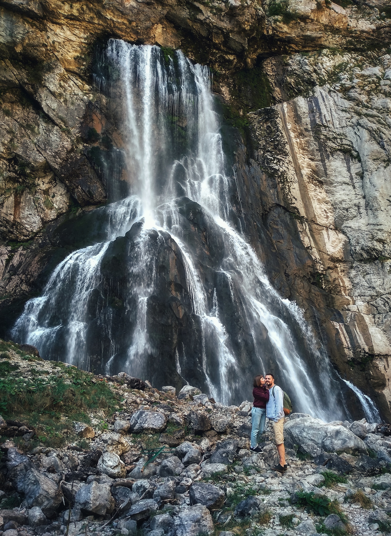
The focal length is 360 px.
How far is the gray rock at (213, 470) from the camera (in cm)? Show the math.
Endpoints: (199, 474), (226, 465)
Actual span ≈ 40.4 cm
Span in the image = sqrt((226 - 199)^2 + (474 - 465)^2) = 28 px
Distance = focal length * actual span / span in the image = 360 * 40.4 / 28 = 519.4 cm
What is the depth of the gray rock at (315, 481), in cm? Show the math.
Endpoints: (306, 481), (324, 477)
Actual span ≈ 24.7 cm
Span in the image = sqrt((324 - 306)^2 + (481 - 477)^2) = 18 px
Distance = focal length * actual span / span in the image = 360 * 24.7 / 18 = 494.0 cm
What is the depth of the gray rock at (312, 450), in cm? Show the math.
Endpoints: (300, 444), (320, 454)
Actual span ≈ 35.9 cm
Span in the image = sqrt((320 - 300)^2 + (454 - 444)^2) = 22 px
Distance = focal length * actual span / span in the image = 360 * 35.9 / 22 = 587.5 cm
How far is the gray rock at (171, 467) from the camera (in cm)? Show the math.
Endpoints: (159, 468), (184, 468)
Actual span ≈ 36.5 cm
Span in the image = 184 - 159 = 25 px
Distance = focal length * actual span / span in the image = 360 * 36.5 / 25 = 525.6 cm
